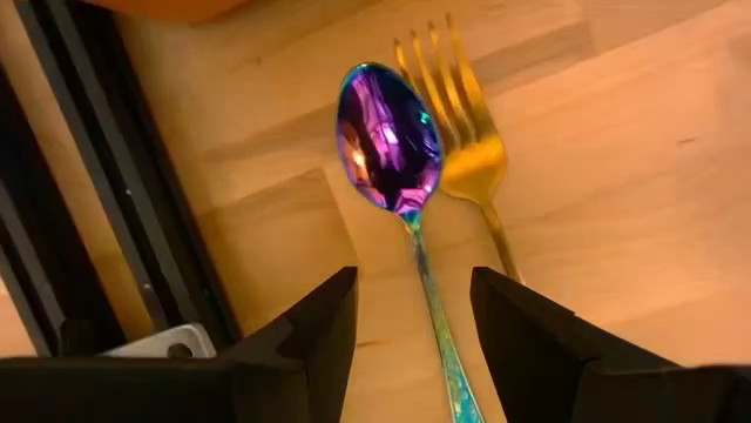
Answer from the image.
1. camera to the black frame rail @ (72, 28) distance pls
Answer in cm. Digits only.
12
2. Which side of the fingers is the gold fork @ (473, 145) on, and how far over in cm?
right: 2
3. Is the gripper pointing at the iridescent purple spoon @ (387, 135) tightly enough, meaning within 3 cm?
no
